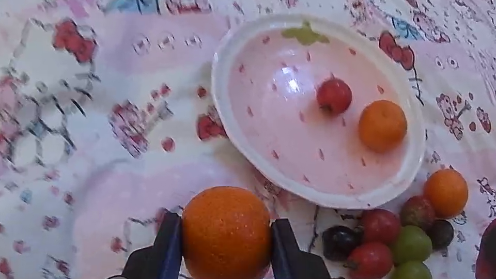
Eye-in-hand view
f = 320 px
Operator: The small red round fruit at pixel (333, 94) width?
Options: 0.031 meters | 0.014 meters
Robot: 0.031 meters
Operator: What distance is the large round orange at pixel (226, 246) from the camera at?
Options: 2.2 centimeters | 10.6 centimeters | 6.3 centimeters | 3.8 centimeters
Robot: 10.6 centimeters
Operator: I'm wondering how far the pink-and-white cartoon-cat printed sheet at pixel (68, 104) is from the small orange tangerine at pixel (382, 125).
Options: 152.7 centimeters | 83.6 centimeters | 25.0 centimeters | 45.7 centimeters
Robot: 25.0 centimeters
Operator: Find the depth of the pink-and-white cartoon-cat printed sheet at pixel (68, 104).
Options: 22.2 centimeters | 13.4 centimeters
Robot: 22.2 centimeters
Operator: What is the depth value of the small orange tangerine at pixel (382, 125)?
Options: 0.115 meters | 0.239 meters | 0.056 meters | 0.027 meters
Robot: 0.239 meters
